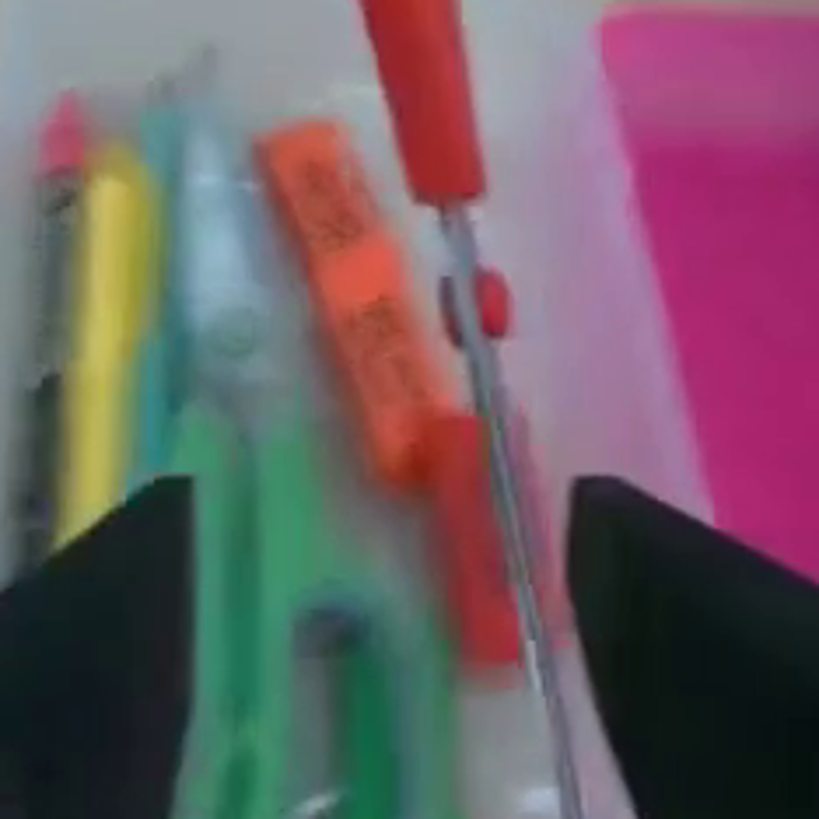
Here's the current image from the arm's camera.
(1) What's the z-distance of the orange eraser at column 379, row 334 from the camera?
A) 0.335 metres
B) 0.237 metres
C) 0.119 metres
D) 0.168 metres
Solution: B)
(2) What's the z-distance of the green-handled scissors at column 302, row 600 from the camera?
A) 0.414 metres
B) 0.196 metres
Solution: B)
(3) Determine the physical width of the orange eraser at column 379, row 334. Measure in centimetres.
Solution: 2.1 centimetres
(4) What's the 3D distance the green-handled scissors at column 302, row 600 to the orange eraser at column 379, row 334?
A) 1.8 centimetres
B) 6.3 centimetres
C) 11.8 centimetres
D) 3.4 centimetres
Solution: B)
